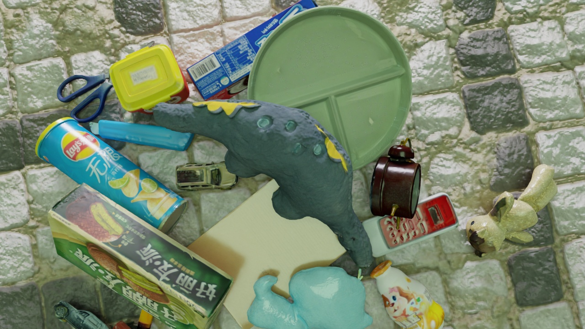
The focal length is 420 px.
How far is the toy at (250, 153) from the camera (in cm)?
54.0
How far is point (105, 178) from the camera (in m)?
0.555
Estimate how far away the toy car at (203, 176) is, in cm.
60.7
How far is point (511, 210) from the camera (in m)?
0.547
